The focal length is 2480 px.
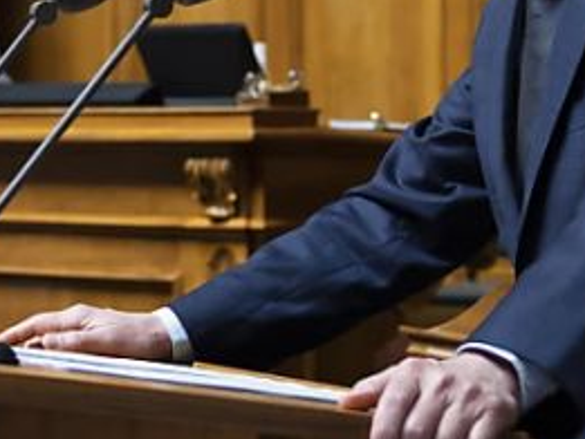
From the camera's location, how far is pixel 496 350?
72.4 inches

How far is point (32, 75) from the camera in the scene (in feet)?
24.0

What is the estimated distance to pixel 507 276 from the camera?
5714 millimetres

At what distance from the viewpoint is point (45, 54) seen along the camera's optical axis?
290 inches

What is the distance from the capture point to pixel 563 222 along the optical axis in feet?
7.06

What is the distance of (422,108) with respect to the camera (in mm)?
6503

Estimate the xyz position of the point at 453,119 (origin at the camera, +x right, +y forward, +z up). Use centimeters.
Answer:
(15, 237, 9)

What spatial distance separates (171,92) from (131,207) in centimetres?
29

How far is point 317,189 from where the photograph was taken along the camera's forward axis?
15.5ft

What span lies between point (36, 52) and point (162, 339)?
5258mm

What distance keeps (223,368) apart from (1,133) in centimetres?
299

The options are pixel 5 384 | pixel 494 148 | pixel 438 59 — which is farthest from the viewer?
pixel 438 59

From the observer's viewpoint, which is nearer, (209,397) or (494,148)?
(209,397)

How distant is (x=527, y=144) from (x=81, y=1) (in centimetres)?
42

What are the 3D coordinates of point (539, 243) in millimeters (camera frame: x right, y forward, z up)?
(216, 2189, -21)

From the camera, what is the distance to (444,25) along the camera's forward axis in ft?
21.3

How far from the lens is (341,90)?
6.73 meters

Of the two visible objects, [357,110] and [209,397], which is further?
[357,110]

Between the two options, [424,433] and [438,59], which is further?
[438,59]

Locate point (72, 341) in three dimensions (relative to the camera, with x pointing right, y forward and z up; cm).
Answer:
(-19, 216, -11)

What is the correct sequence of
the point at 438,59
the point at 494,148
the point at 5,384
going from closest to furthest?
the point at 5,384
the point at 494,148
the point at 438,59

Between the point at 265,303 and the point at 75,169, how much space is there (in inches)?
105

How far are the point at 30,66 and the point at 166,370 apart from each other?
18.1ft
